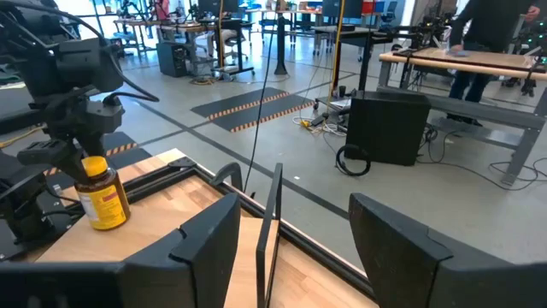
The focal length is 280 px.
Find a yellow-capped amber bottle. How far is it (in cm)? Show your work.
Location: (103, 198)
Edge pixels: (87, 157), (115, 227)
Size in the image = √((115 − 87)² + (227 − 157)²) = 75 px
True size ≈ 14.2 cm
Distance from the camera = focal length × true size / size in the image = 280 × 14.2 / 75 = 53.0 cm
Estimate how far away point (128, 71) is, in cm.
545.9
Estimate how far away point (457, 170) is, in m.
2.350
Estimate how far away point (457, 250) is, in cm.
6.3
